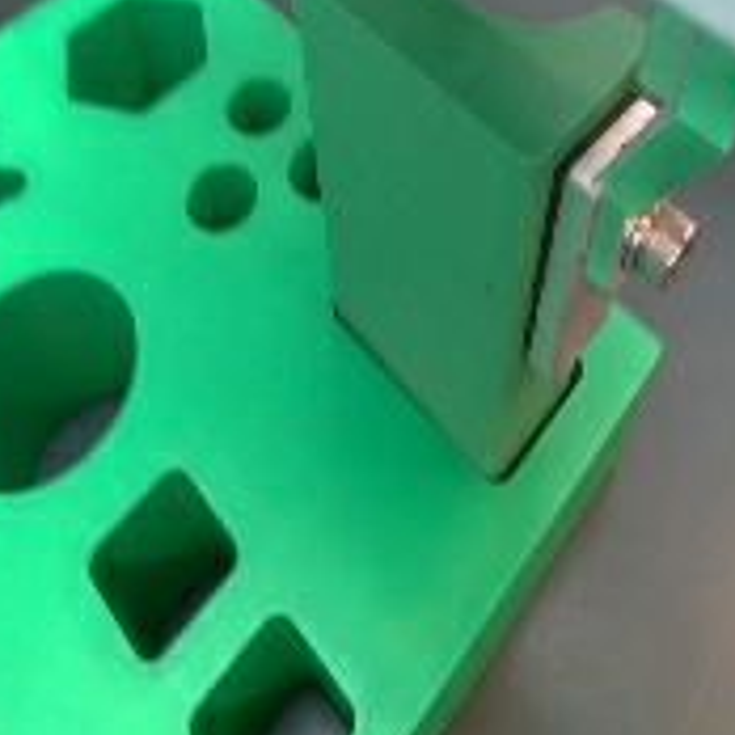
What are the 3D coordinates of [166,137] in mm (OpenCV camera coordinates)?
(-64, -56, 215)

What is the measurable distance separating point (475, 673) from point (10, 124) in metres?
0.20

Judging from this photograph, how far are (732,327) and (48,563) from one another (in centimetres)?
22.2

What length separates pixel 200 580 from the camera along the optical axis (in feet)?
0.66

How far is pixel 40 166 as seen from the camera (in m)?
0.21

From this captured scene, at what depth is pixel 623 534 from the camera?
0.20m

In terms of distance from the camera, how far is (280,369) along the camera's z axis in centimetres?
17.5

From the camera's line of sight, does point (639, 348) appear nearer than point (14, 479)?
Yes

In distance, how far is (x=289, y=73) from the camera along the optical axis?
225 mm

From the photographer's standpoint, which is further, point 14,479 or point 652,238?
point 14,479

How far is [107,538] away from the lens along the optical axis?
0.16 meters

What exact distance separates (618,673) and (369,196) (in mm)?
125

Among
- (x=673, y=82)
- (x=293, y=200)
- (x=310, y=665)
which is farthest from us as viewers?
(x=293, y=200)

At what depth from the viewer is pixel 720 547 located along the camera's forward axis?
197 millimetres

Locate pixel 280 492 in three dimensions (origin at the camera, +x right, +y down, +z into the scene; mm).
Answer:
(-21, 22, 161)

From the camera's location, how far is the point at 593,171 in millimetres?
102

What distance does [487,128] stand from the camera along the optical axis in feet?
0.34

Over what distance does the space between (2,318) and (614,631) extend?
19.0 centimetres

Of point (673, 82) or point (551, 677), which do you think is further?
point (551, 677)

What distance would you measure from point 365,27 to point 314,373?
0.08 m

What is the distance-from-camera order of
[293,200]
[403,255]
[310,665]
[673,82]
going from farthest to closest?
[293,200], [310,665], [403,255], [673,82]

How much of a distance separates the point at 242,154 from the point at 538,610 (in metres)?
0.14

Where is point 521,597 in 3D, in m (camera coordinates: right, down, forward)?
(0.041, 0.046, 0.174)
